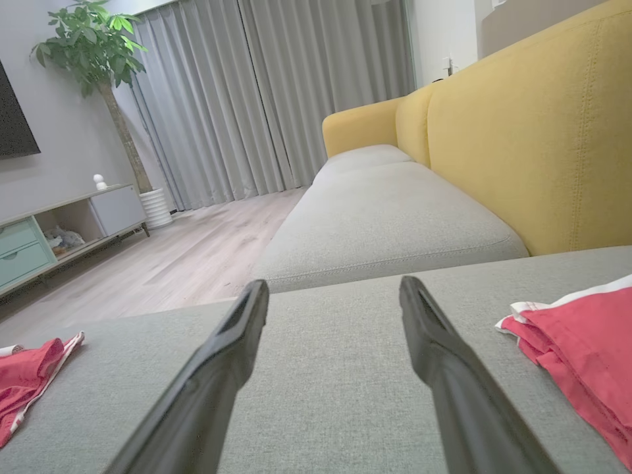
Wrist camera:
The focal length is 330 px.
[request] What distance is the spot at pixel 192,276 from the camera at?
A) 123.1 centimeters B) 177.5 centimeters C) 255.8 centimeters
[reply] B
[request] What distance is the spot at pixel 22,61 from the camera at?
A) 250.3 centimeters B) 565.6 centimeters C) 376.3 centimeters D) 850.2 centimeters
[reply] A
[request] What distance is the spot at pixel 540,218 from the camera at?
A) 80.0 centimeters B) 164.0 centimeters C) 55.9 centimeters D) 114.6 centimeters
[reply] C
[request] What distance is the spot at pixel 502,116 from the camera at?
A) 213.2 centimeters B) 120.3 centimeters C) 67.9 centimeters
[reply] C
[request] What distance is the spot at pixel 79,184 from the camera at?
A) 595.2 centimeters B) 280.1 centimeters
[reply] B
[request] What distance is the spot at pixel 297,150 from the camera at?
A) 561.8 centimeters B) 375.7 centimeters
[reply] B
